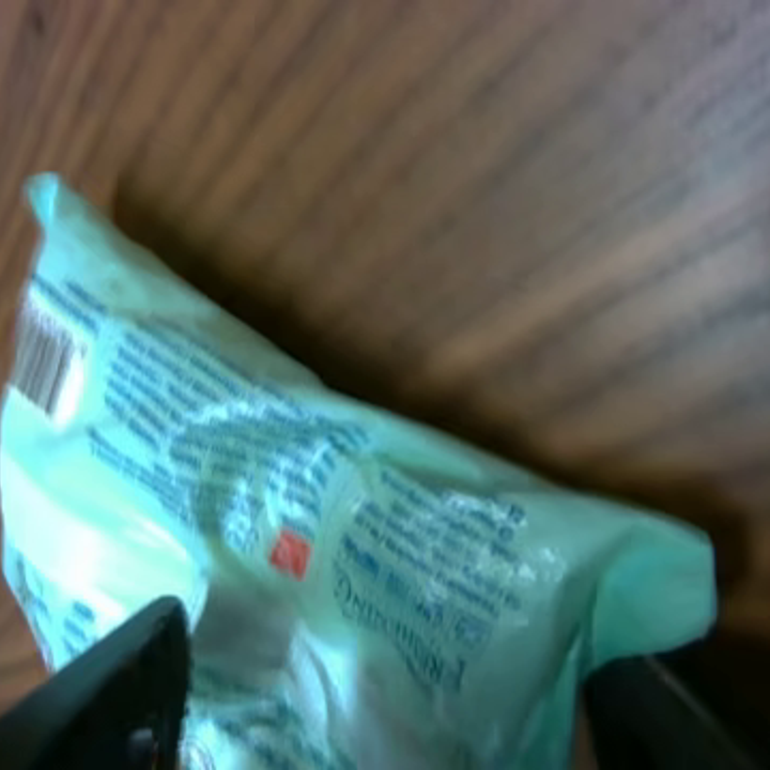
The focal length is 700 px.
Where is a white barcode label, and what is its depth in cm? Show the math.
Location: (45, 371)
Edge pixels: (42, 409), (55, 316)
Size in the image = sqrt((55 - 42)^2 + (409 - 316)^2) = 94 px
True size: about 1.6 cm
Depth = focal length * true size / size in the image = 700 * 1.6 / 94 = 11.9 cm
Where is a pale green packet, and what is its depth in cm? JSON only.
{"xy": [413, 589], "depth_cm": 8.5}
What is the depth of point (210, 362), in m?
0.103
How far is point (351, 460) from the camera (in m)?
0.092
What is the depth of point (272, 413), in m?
0.098
